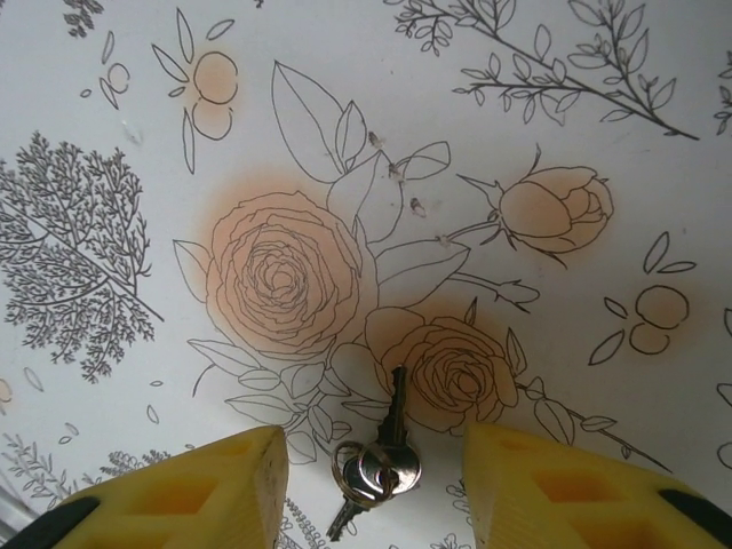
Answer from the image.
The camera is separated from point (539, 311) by 86 mm.
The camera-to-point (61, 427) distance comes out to 128 mm.
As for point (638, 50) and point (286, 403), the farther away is point (286, 403).
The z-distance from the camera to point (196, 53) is 92 mm.
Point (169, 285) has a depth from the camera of 107 mm.
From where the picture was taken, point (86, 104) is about 101 mm away.
